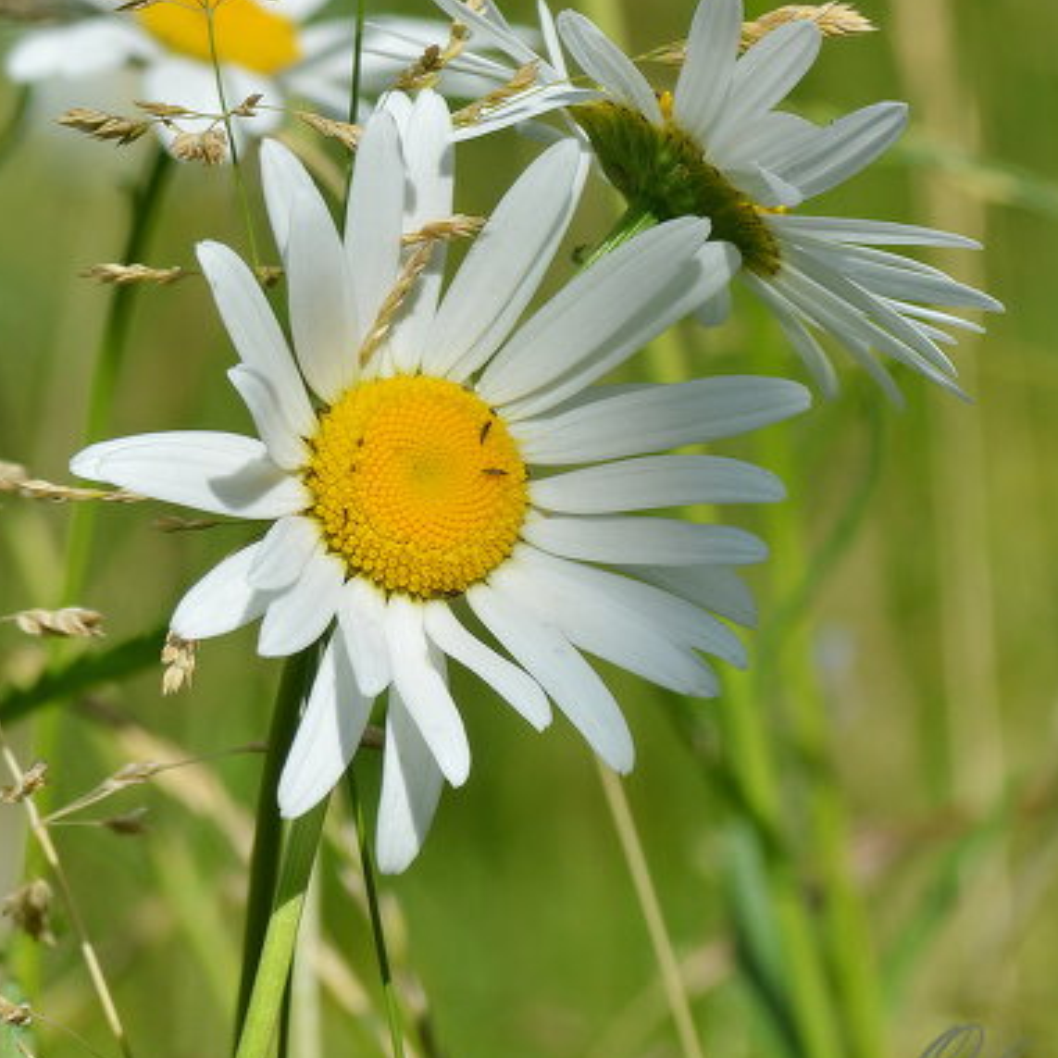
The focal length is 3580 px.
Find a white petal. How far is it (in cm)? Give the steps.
Position in the image: (312, 273)
Edge pixels: (279, 143), (340, 390)
Span in pixels = √((340 − 279)² + (390 − 143)²) = 254 px
Physical span ≈ 1.7 cm
Distance = focal length × physical span ÷ span in pixels = 3580 × 1.7 ÷ 254 = 24.0 cm
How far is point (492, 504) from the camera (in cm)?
24.6
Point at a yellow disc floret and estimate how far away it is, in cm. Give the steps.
Position in the image: (415, 484)
Edge pixels: (342, 392), (487, 576)
Span in pixels = √((487 − 342)² + (576 − 392)²) = 234 px
Physical span ≈ 1.6 cm
Distance = focal length × physical span ÷ span in pixels = 3580 × 1.6 ÷ 234 = 24.5 cm
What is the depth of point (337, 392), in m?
0.247
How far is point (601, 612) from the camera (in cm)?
24.2
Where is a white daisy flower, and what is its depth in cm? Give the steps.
Position in the image: (462, 467)
Edge pixels: (412, 101), (412, 856)
Span in pixels = 856 − 101 = 755 px
Physical span ≈ 5.1 cm
Distance = focal length × physical span ÷ span in pixels = 3580 × 5.1 ÷ 755 = 24.2 cm
